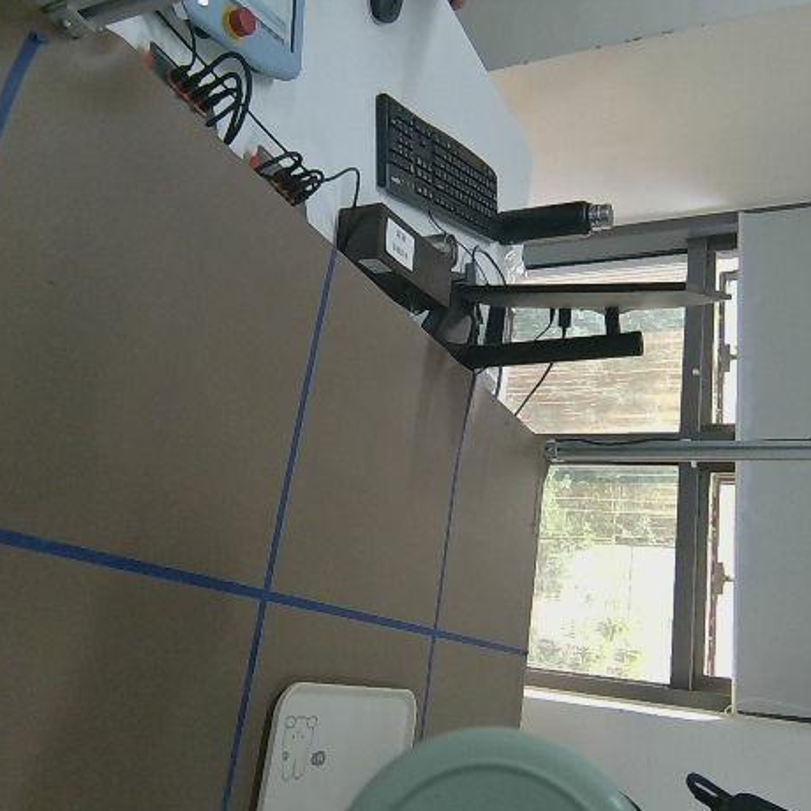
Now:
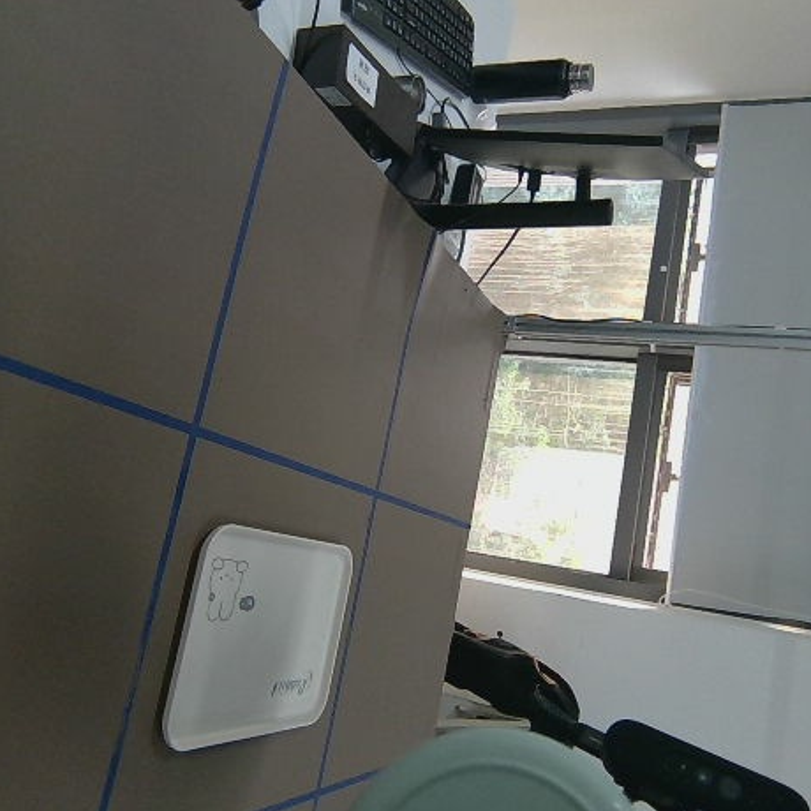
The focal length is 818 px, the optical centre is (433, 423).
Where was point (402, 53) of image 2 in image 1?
[433, 214]
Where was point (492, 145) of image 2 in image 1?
[524, 296]
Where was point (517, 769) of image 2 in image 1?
moved
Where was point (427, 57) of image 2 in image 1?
[456, 213]
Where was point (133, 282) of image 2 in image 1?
[208, 467]
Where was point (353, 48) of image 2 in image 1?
[391, 222]
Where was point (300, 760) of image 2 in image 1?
out of view
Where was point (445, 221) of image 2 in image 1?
[482, 363]
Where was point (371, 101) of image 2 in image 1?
[409, 265]
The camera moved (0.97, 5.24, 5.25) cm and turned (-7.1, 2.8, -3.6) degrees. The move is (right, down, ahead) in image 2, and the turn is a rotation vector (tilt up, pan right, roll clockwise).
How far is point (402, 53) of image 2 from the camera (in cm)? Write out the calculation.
In image 1: (433, 214)
Lens distortion: small
Corrected for the turn = (433, 214) rotated by (7.1, -2.8, 3.6) degrees = (409, 101)
Disparity in y = 101 - 53 = 48 px
Pixels from centre = 101 - 423 = -322 px
Depth = (focal length · move down - pixels from centre · move ahead) / disparity = (818 · 5.24 - (-322) · 5.25) / 48 = (4286.32 - (-1690.5)) / 48 = 5976.82 / 48 = 124.5 cm
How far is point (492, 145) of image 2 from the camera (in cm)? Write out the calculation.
In image 1: (524, 296)
Lens distortion: small
Corrected for the turn = (524, 296) rotated by (7.1, -2.8, 3.6) degrees = (497, 195)
Disparity in y = 195 - 145 = 50 px
Pixels from centre = 195 - 423 = -228 px
Depth = (focal length · move down - pixels from centre · move ahead) / disparity = (818 · 5.24 - (-228) · 5.25) / 50 = (4286.32 - (-1197)) / 50 = 5483.32 / 50 = 109.7 cm
